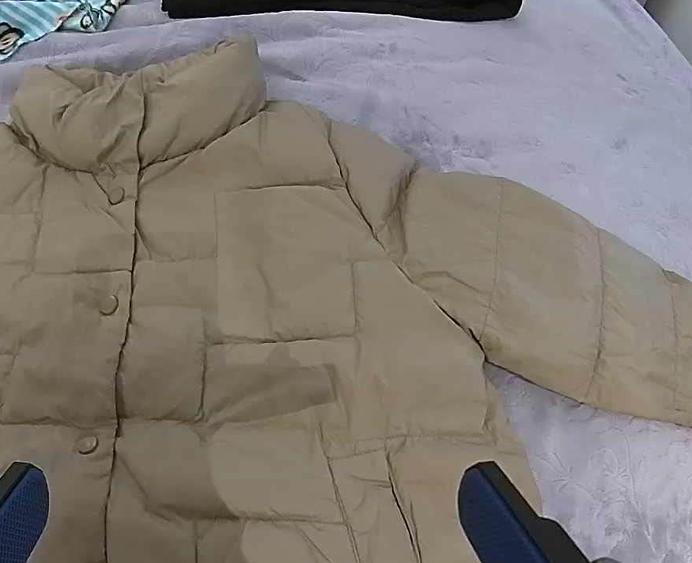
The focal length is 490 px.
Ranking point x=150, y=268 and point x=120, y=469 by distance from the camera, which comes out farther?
point x=150, y=268
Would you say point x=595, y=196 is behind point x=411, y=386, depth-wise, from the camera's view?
yes
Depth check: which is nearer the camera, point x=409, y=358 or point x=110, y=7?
point x=409, y=358
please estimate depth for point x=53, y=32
18.8 inches
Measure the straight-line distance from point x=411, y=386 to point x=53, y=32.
22.9 inches
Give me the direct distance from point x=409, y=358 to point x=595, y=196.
11.3 inches
